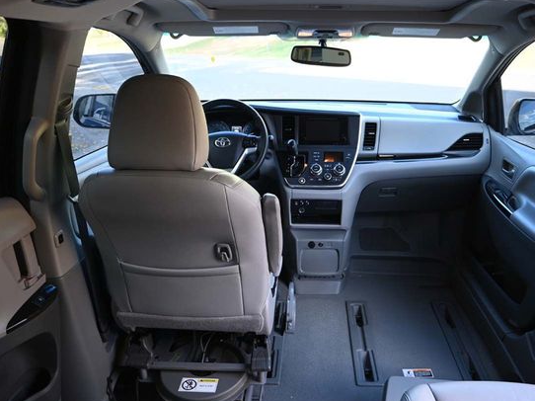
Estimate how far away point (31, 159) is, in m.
1.100
